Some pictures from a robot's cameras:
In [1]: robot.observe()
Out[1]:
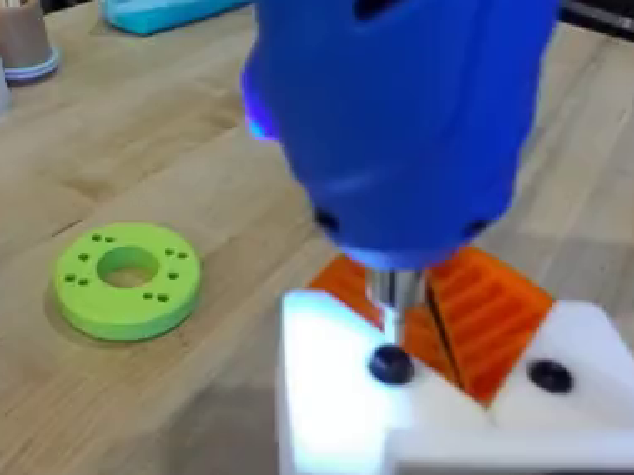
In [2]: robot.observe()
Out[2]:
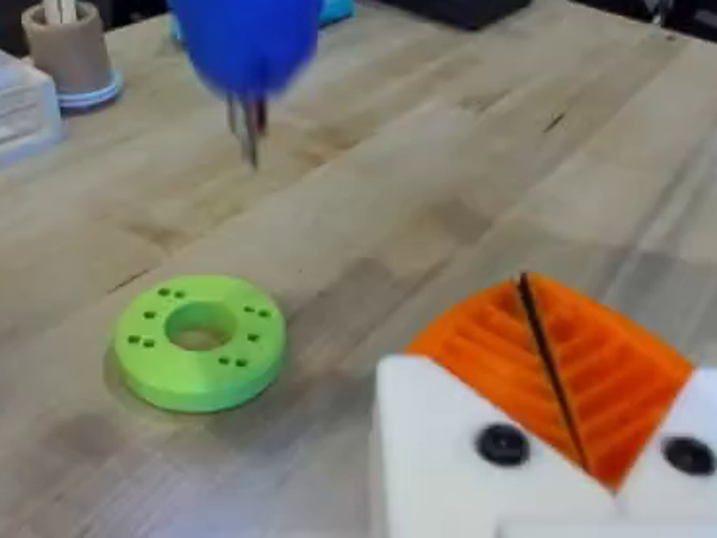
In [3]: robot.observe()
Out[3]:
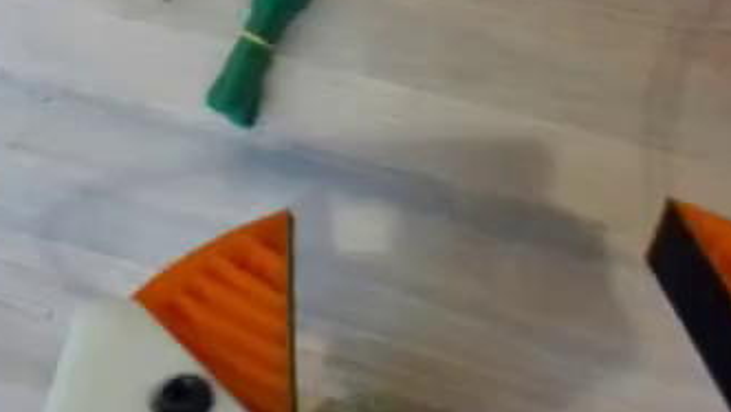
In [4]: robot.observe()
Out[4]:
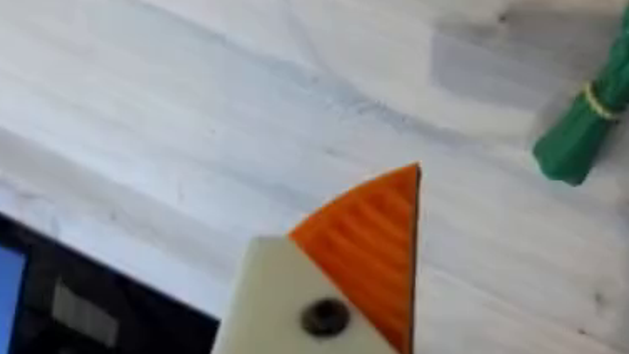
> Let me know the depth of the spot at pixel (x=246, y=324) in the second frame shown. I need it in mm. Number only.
376
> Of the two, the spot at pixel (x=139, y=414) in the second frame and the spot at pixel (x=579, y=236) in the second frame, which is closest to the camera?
spot at pixel (x=139, y=414) in the second frame
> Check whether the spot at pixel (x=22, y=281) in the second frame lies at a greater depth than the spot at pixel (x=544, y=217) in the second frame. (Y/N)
N
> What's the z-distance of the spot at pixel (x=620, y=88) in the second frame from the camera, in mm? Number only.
715
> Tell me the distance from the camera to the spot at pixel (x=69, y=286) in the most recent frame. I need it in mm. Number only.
2265
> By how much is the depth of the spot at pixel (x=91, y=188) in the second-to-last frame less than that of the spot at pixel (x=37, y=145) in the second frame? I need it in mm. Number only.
68
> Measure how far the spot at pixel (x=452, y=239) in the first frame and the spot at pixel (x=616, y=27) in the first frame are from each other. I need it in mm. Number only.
1795
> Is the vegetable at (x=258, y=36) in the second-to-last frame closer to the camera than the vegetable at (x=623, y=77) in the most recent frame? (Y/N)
N
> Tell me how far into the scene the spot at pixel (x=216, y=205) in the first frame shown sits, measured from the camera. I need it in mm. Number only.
453
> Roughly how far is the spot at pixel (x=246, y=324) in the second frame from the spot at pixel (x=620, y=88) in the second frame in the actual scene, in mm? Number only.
511
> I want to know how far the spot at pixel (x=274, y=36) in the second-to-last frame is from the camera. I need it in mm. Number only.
436
